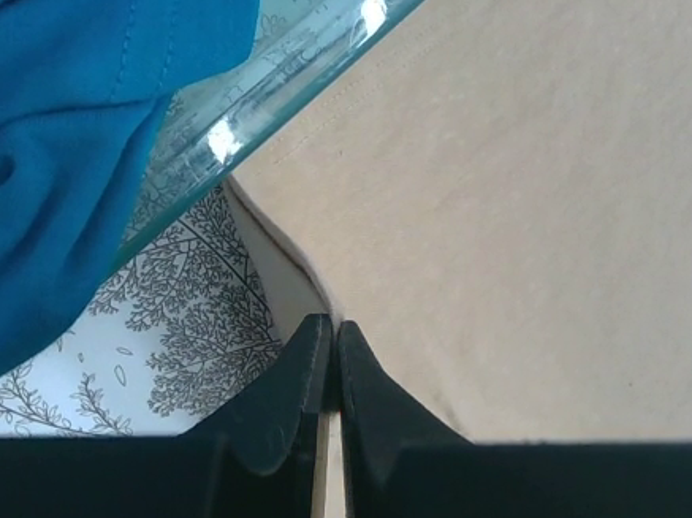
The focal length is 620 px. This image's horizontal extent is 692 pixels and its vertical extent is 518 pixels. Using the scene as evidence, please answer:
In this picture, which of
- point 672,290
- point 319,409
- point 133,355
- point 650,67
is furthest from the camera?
point 672,290

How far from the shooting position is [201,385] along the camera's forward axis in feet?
0.777

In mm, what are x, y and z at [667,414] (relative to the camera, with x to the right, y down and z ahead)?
(222, 107, 429)

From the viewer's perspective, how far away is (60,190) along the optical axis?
3.75 inches

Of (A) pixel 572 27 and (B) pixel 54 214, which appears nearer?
(B) pixel 54 214

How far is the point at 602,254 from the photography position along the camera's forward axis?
0.315 meters

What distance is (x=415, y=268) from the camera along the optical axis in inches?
9.83

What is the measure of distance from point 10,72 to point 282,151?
112 millimetres

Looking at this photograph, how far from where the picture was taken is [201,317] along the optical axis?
225 millimetres

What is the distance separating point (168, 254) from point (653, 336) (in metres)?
0.300

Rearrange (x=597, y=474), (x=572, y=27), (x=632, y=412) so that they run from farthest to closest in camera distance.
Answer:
(x=632, y=412) > (x=572, y=27) > (x=597, y=474)

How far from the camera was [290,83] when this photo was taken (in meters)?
0.174

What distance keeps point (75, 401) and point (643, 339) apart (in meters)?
0.313

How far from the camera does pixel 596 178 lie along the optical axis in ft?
0.959

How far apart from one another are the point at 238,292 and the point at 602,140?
7.06 inches

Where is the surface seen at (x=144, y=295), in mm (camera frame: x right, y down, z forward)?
(-69, 12, 210)

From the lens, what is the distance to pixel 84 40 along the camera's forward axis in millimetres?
97

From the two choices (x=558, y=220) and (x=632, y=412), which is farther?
(x=632, y=412)

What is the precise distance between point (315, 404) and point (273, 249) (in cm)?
10.8

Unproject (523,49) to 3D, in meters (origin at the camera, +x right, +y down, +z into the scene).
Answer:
(0.069, -0.082, 0.243)

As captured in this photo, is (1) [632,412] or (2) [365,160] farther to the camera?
(1) [632,412]

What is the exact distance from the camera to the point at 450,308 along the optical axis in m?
0.270

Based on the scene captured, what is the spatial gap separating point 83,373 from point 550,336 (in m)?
0.221
